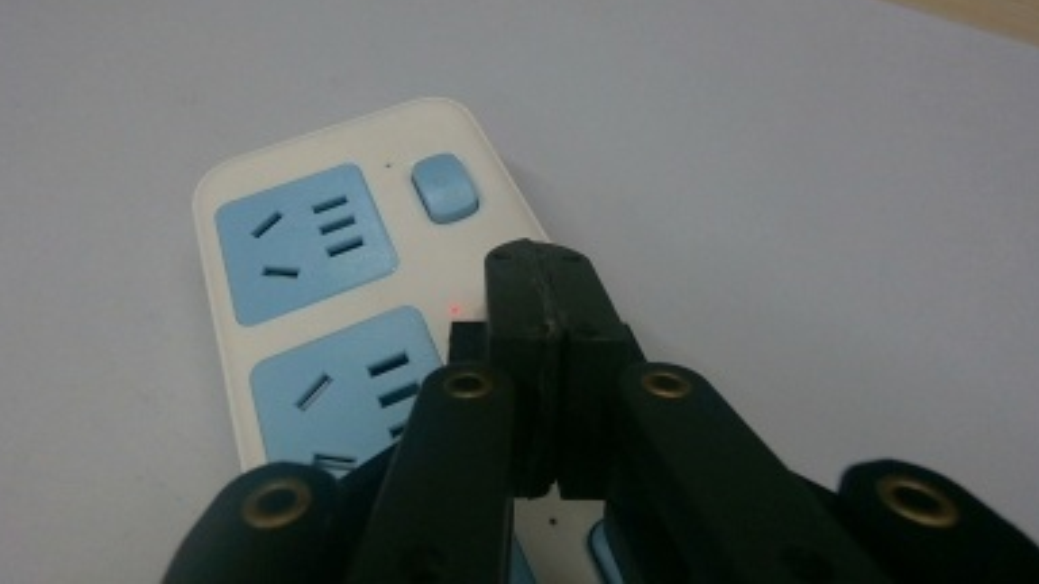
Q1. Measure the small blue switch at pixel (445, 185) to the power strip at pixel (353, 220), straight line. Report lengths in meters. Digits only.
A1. 0.022

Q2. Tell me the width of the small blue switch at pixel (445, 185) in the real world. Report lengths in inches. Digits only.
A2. 0.5

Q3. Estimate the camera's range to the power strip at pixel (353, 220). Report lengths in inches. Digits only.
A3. 5.1

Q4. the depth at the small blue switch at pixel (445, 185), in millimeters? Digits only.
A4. 130

